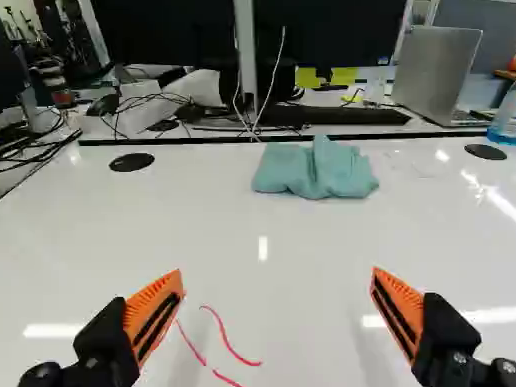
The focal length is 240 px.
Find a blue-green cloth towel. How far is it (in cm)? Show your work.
Location: (325, 169)
Edges: (259, 167), (369, 167)
Size in the image = 369 - 259 = 110 px
True size ≈ 22.1 cm
Distance = focal length · true size / size in the image = 240 · 22.1 / 110 = 48.2 cm
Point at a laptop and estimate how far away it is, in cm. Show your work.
Location: (437, 54)
Edges: (440, 27), (440, 124)
Size in the image = 124 - 27 = 97 px
True size ≈ 25.6 cm
Distance = focal length · true size / size in the image = 240 · 25.6 / 97 = 63.3 cm
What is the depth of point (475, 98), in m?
2.24
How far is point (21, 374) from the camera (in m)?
0.19
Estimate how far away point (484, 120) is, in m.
0.69
